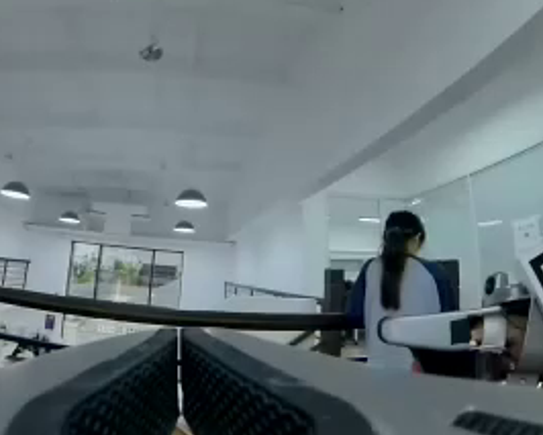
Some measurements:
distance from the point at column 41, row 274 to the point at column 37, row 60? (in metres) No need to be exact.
Approximately 4.9 metres.
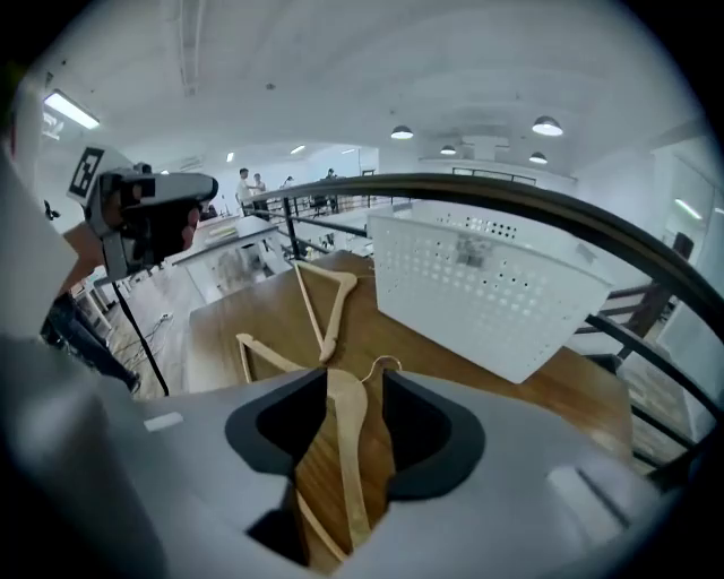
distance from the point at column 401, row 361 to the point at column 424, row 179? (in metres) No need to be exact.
Approximately 0.5 metres.
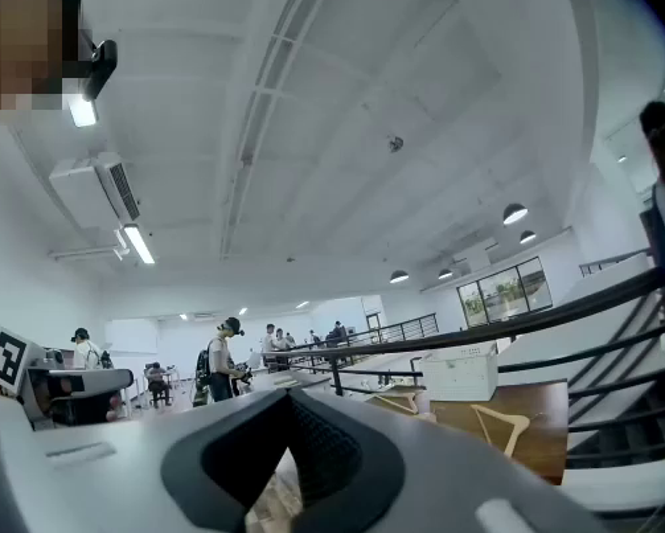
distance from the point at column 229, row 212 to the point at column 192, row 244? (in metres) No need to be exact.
Approximately 1.4 metres.
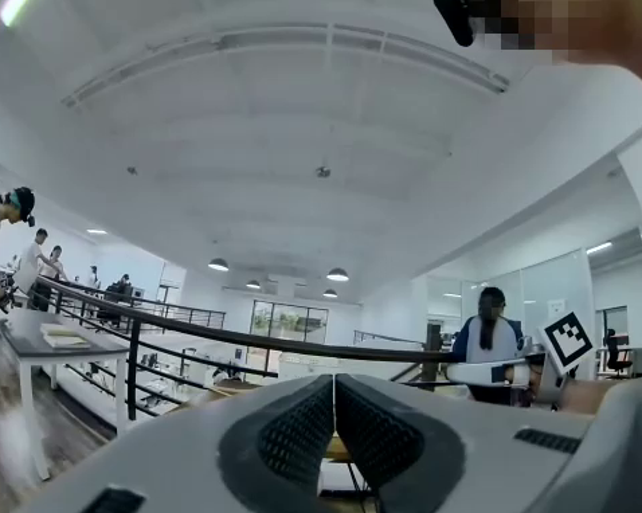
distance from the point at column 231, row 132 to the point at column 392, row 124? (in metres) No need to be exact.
Approximately 2.3 metres.
